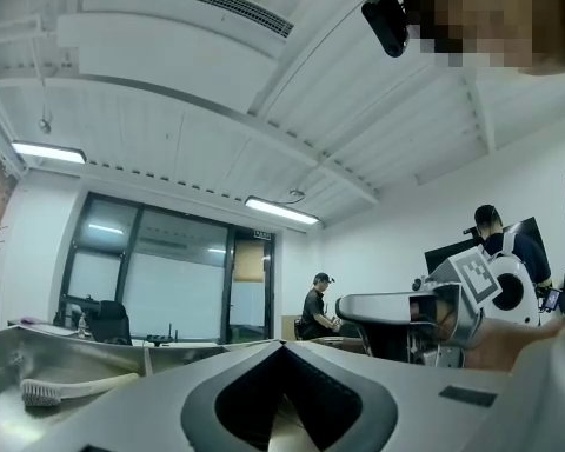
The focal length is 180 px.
[request] Please report the distance between the lens and the point at column 372, row 297. [m] Answer in JSON.
[reply] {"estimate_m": 0.15}
[request] Please report the distance between the lens and the point at column 316, row 146. [m] Answer in JSON.
[reply] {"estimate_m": 2.14}
[request] Please report the distance between the lens and the point at column 251, row 172. [m] Answer in JSON.
[reply] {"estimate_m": 2.50}
[request] Please report the distance between the lens and the point at column 144, row 298. [m] Answer in JSON.
[reply] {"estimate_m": 2.09}
[request] Please report the distance between the lens and the point at column 343, row 232. [m] Answer in JSON.
[reply] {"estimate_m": 3.33}
[request] Please report the distance between the lens and the point at column 261, row 141. [m] Answer in JSON.
[reply] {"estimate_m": 1.85}
[request] So is the point at column 398, row 260 further from the camera than 3.2 m, would you say? Answer in JSON.
[reply] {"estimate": false}
[request] Report the point-to-point distance between the point at column 316, row 146 and the point at column 398, row 260. [m] Answer in JSON.
[reply] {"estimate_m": 1.98}
